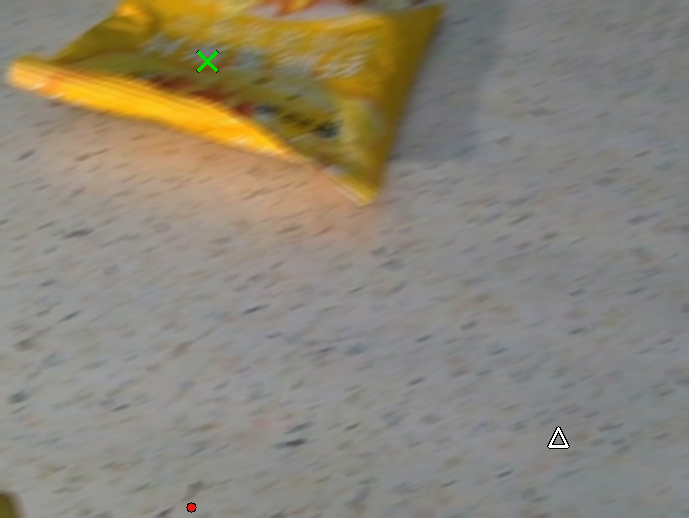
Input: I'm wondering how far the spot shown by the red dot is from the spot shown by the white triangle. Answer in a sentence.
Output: The straight-line distance between the spot shown by the white triangle and the spot shown by the red dot is 9.6 centimeters.
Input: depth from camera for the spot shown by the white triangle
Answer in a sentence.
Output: The range from the camera to the spot shown by the white triangle is 19.1 centimeters.
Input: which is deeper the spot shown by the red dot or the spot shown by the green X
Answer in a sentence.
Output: Between the spot shown by the red dot and the spot shown by the green X, the greater distance from the camera belongs to the spot shown by the green X.
